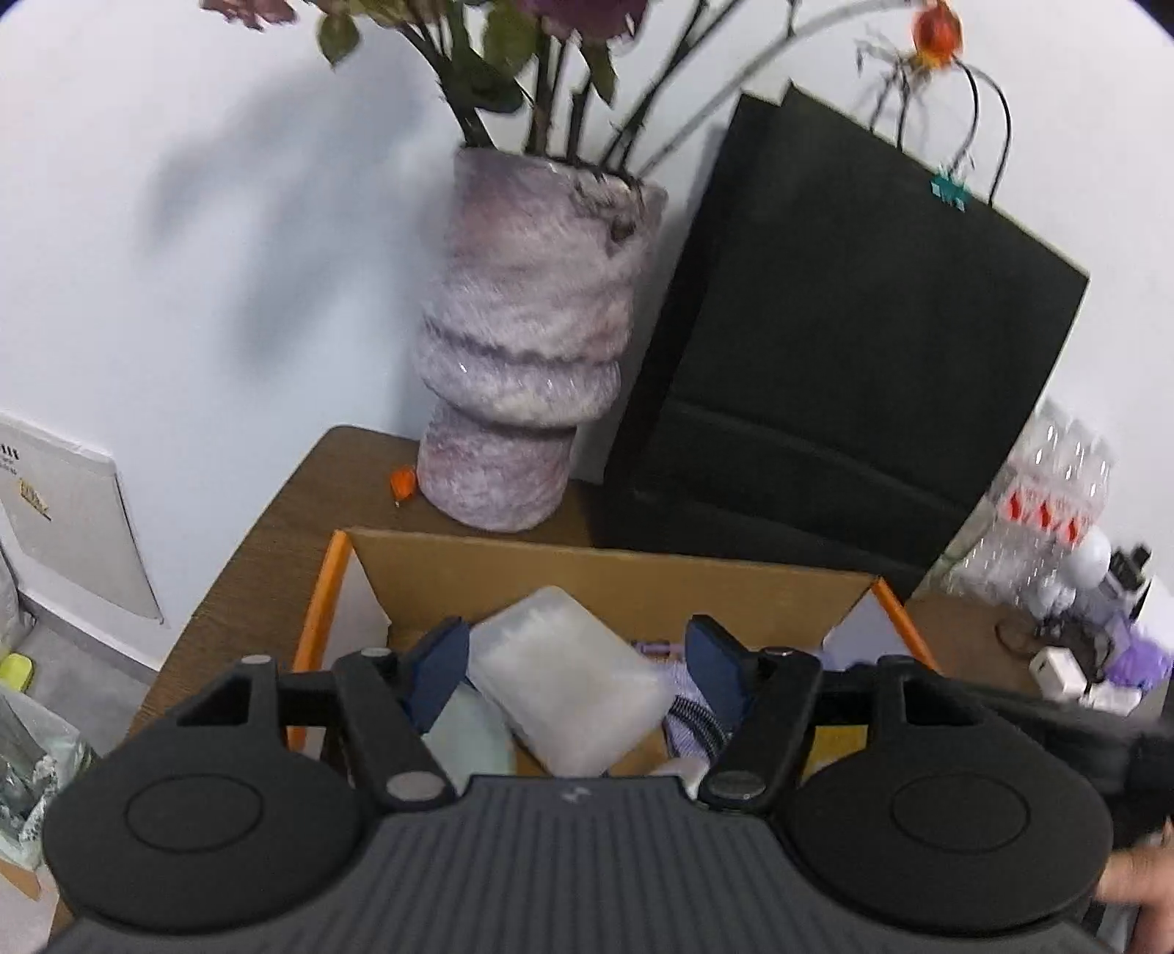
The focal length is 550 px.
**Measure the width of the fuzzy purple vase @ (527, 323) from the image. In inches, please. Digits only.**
4.6

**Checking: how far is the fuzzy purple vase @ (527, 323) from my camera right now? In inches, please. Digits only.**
10.6

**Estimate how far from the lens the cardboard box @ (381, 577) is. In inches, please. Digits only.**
10.1

